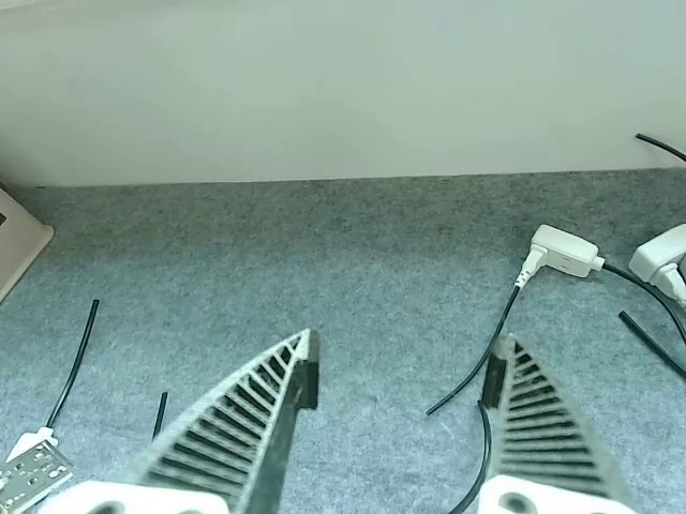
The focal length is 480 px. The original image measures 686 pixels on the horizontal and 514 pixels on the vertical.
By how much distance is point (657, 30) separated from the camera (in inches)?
13.32

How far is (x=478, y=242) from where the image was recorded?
17.48 inches

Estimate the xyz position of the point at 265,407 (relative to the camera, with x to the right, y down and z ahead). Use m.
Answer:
(-0.019, 0.032, 0.102)

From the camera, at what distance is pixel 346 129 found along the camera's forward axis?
1.549 ft

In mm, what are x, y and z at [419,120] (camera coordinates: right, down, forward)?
(60, -127, 446)

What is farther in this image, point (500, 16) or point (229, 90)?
point (229, 90)

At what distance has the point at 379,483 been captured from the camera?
347mm

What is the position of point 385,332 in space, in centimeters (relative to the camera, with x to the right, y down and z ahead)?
(2.6, 6.4, 41.5)

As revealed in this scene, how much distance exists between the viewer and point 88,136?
558mm

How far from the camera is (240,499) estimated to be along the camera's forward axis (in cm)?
8.3

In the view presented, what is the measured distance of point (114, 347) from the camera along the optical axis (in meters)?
0.48

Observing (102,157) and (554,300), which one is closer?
(554,300)

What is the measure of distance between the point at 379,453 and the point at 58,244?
475 millimetres

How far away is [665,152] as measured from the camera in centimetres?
42.3

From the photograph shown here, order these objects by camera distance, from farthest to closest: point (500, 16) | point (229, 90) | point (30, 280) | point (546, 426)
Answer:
point (30, 280)
point (229, 90)
point (500, 16)
point (546, 426)

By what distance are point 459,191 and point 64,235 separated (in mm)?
479

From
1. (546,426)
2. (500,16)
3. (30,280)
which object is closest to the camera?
(546,426)

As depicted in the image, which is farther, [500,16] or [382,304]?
[382,304]

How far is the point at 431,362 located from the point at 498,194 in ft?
0.60

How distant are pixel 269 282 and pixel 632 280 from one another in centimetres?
31.7

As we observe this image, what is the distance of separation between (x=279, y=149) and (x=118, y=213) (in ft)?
0.77

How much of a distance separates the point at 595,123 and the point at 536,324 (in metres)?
0.18

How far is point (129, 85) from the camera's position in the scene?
0.48 meters
